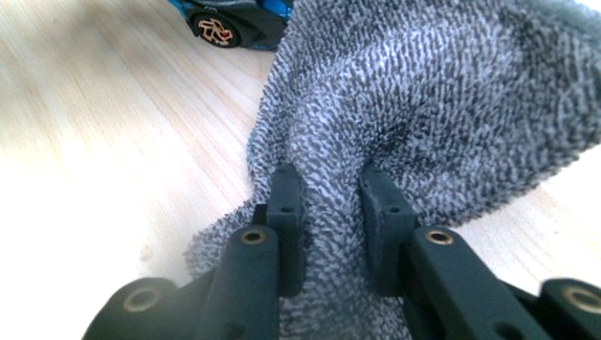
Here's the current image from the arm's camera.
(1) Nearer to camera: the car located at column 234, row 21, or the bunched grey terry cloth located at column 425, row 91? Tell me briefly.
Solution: It's the bunched grey terry cloth.
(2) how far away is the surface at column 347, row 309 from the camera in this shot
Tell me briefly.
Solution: It's about 8.4 centimetres away.
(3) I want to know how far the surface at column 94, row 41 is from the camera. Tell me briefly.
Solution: Roughly 16.5 centimetres.
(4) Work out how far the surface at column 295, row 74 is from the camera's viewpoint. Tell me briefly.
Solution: That's 10.7 centimetres.
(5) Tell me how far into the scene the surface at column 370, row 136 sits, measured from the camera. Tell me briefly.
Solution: 9.9 centimetres from the camera.
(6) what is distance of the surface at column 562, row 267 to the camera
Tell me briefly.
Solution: Depth: 11.5 centimetres.
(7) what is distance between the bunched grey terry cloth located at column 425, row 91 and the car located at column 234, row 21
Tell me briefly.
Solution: Best guess: 9.2 centimetres.
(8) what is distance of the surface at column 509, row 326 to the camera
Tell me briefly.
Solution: Roughly 4.6 centimetres.
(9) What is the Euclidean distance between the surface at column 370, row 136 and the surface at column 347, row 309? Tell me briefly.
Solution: Around 5.2 centimetres, point to point.
